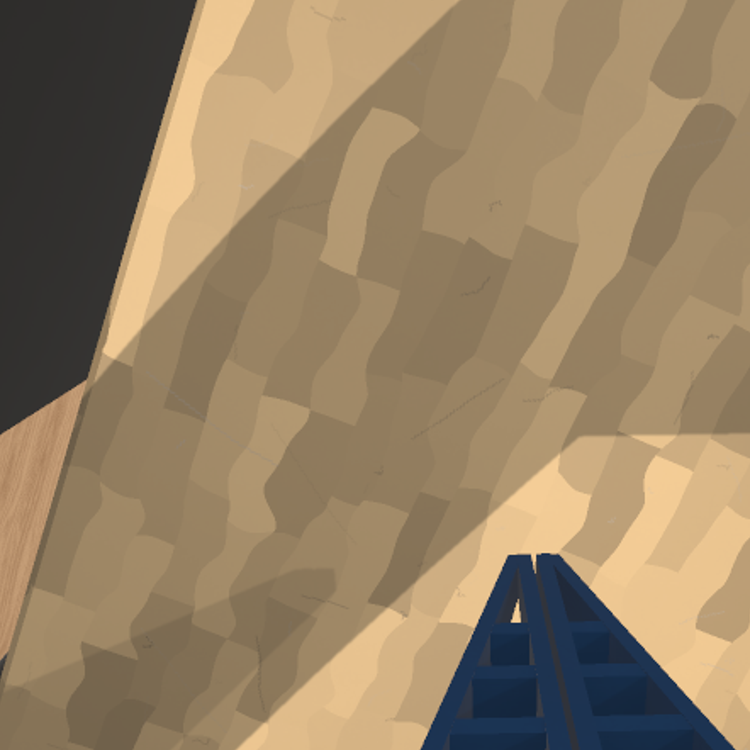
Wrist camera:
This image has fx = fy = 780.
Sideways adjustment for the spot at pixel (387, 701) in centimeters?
2.6 cm left.

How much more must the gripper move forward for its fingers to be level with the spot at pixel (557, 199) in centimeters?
About 4.0 cm.

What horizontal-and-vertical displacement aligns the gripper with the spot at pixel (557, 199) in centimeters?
0.7 cm right / 4.9 cm up.

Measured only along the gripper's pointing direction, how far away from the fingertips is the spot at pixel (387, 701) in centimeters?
About 3.8 cm.

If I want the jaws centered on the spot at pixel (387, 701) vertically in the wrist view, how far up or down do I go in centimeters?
5.6 cm down.

